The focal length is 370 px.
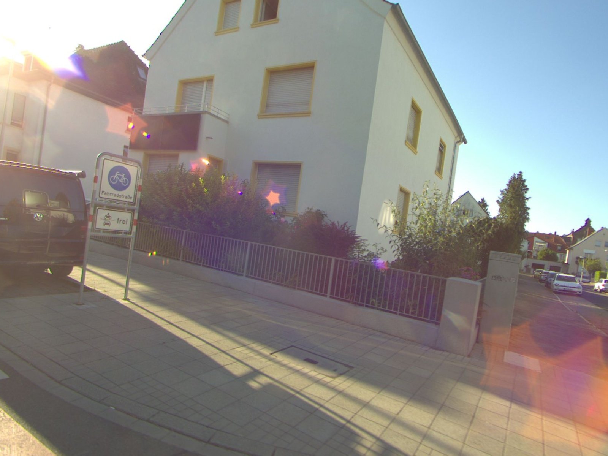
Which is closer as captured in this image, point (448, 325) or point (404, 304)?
point (448, 325)

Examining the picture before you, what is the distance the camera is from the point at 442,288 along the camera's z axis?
20.6ft

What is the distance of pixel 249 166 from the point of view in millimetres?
12233

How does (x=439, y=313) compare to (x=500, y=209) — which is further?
(x=500, y=209)

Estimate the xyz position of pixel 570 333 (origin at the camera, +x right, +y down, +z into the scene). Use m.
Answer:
(7.16, 2.73, 9.92)

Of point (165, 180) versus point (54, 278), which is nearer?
point (54, 278)

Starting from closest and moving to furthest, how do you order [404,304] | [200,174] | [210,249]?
1. [404,304]
2. [210,249]
3. [200,174]

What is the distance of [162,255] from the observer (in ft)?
31.9

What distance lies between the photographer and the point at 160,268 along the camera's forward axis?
9.54m

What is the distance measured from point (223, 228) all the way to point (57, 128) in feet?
58.1

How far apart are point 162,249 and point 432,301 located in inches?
266

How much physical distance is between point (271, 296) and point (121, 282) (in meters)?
3.01

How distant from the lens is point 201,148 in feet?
39.6

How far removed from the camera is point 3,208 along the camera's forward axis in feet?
19.3

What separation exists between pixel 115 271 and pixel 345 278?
5369mm

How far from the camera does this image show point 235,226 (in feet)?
28.9

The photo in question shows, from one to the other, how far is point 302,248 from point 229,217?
2177mm

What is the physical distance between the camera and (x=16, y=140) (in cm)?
2077

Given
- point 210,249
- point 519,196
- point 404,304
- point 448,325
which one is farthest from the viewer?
point 519,196

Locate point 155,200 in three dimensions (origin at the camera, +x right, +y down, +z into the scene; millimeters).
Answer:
(-3791, -672, 9624)

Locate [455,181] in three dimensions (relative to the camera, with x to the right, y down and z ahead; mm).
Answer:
(8124, -2388, 20112)

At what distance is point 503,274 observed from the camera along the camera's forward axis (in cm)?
675

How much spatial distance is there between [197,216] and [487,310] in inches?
265
